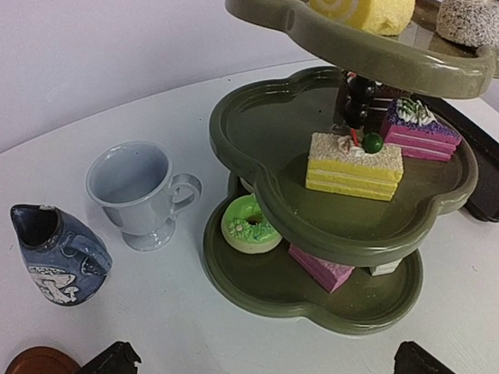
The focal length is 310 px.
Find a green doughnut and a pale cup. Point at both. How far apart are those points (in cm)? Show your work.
Green doughnut: pixel (246, 223), depth ~ 30.9 cm
Pale cup: pixel (136, 188), depth ~ 32.0 cm
Gap in the image plane ~ 12.9 cm
Depth gap = 32.0 - 30.9 = 1.1 cm
Total distance = sqrt(gap in the image plane**2 + depth gap**2) = sqrt(12.9**2 + 1.1**2) = 12.9 cm
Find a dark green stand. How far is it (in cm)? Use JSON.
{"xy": [267, 130], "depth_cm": 26.2}
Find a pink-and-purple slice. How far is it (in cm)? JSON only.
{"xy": [422, 130], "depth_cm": 23.0}
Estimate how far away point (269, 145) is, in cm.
24.8
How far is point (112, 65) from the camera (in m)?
0.449
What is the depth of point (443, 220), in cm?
38.4
